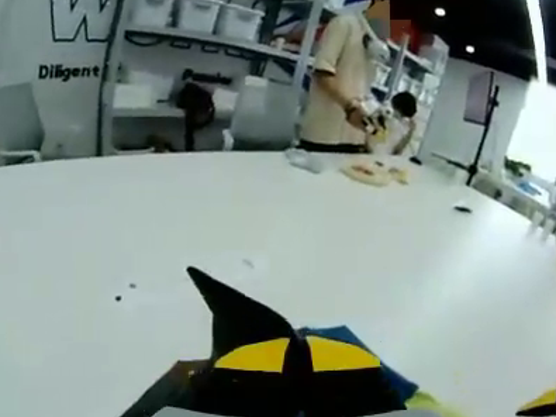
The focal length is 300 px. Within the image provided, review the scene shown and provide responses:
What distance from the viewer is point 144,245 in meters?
0.483

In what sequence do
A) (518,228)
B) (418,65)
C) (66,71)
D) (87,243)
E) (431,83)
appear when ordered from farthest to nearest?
(431,83), (418,65), (66,71), (518,228), (87,243)

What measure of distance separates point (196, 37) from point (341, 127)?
115.2 cm

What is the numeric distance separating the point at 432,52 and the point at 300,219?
15.870ft

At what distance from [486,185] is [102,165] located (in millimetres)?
3315

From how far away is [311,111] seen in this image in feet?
4.722

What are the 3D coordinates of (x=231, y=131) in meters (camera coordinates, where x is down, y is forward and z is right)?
(-0.529, 2.008, -0.325)

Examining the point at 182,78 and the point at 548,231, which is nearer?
the point at 548,231

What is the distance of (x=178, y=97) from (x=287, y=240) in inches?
74.21

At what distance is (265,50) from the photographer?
2046 millimetres

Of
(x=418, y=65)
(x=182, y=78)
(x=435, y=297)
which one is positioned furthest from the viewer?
(x=418, y=65)

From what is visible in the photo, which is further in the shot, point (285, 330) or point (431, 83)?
point (431, 83)

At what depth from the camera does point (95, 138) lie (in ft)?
6.879

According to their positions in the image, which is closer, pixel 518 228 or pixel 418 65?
pixel 518 228

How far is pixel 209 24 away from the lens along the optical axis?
5.624 ft

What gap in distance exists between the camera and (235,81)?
2750 mm

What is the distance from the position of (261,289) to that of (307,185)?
21.02 inches

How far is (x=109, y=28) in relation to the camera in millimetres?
1770

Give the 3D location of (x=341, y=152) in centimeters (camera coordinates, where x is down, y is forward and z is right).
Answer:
(-28.5, 149.1, 32.3)

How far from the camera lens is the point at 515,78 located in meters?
3.887

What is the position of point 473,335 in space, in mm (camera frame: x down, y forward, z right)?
(231, 416, 347)

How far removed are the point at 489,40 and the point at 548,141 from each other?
2.155 metres

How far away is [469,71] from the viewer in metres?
4.431
